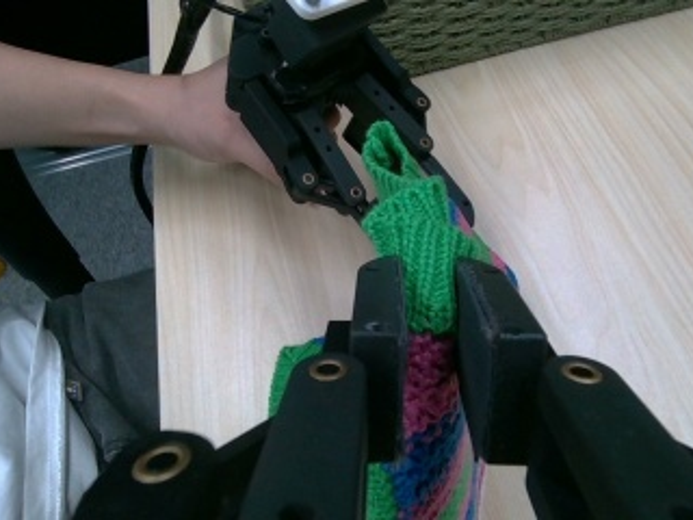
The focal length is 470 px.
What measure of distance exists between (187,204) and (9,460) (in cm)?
19.6

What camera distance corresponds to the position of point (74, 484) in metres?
0.33

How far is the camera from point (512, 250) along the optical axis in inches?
10.90

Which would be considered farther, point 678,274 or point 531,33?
point 531,33

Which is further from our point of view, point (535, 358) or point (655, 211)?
point (655, 211)

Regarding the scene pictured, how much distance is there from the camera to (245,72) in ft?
0.69

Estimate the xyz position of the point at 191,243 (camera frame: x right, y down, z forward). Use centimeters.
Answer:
(-10.2, -1.1, 32.0)

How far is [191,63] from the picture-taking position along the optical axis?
0.41 m

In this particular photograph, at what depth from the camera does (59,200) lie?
1.17 meters

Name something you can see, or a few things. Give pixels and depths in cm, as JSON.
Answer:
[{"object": "green strip", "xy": [421, 250], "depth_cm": 9.2}]

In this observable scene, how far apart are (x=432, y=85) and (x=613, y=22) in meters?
0.15

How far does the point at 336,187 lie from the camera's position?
215 millimetres

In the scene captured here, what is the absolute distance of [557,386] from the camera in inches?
2.44

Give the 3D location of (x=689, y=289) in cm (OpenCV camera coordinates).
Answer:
(19.1, 1.6, 24.7)

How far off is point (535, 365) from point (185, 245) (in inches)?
11.25

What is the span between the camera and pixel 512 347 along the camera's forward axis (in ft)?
0.23

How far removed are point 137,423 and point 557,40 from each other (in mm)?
439

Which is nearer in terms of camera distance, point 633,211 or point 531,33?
point 633,211
